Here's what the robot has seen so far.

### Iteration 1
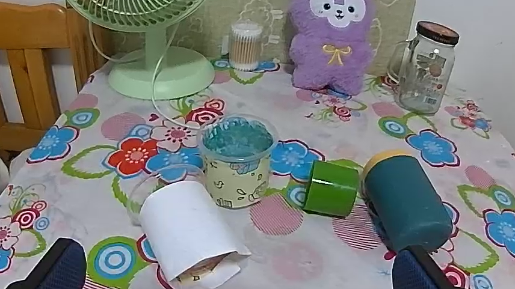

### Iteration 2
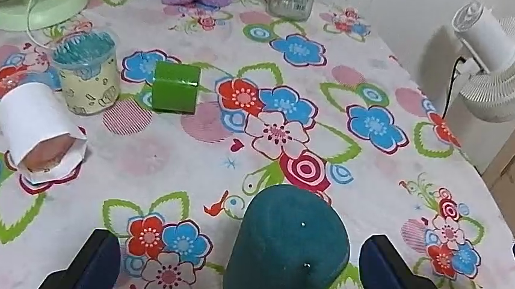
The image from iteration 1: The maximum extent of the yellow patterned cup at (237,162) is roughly 9.6 cm.
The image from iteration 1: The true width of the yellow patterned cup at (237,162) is 6.2 cm.
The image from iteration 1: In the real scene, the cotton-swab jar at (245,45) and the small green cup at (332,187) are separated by 35.3 cm, point to point.
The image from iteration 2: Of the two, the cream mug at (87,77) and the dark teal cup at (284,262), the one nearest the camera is the dark teal cup.
